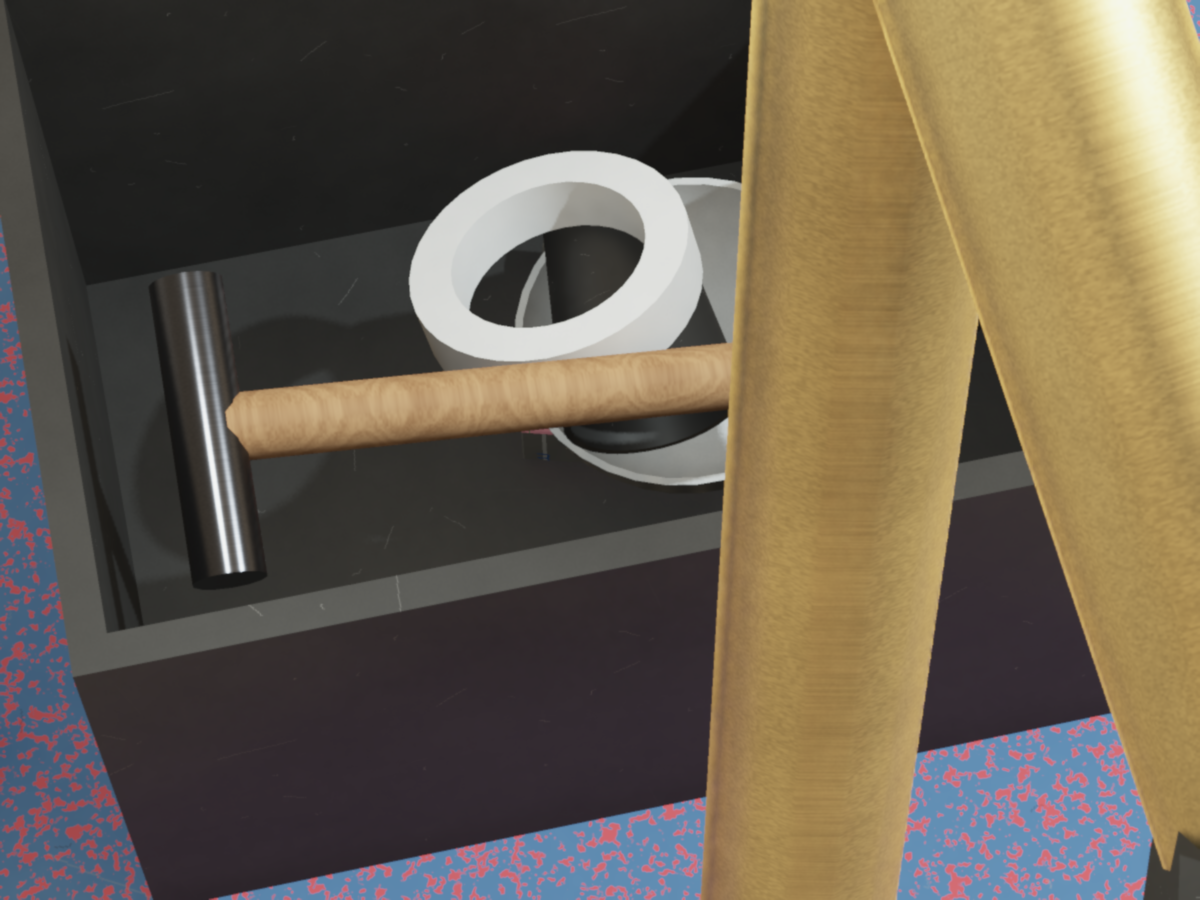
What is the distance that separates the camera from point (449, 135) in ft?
4.710

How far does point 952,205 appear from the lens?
714 mm

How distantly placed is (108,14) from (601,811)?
36.3 cm

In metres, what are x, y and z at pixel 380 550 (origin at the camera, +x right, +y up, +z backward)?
(-0.090, -0.041, -1.414)

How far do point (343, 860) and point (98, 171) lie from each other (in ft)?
0.983

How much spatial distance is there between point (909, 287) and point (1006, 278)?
11.0 cm

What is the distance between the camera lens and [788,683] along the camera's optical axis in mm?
944

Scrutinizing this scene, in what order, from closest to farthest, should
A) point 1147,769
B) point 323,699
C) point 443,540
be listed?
point 1147,769 < point 323,699 < point 443,540

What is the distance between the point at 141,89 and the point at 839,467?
0.569 m

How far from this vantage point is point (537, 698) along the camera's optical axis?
1246mm

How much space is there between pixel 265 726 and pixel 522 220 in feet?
0.776

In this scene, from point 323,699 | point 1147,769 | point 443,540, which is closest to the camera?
point 1147,769

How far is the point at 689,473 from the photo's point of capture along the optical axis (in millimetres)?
1387

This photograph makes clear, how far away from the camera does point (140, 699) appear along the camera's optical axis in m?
1.177

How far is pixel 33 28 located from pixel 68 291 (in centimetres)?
10.2

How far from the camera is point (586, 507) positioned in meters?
1.422

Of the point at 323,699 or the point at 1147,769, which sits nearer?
the point at 1147,769

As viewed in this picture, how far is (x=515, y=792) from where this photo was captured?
4.325 ft

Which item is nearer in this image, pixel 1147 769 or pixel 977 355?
pixel 1147 769

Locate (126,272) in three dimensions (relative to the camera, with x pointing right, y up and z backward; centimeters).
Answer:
(-20.3, 7.6, -147.4)

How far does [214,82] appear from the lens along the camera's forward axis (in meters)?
1.367

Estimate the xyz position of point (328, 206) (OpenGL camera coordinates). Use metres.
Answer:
(-0.115, 0.103, -1.463)
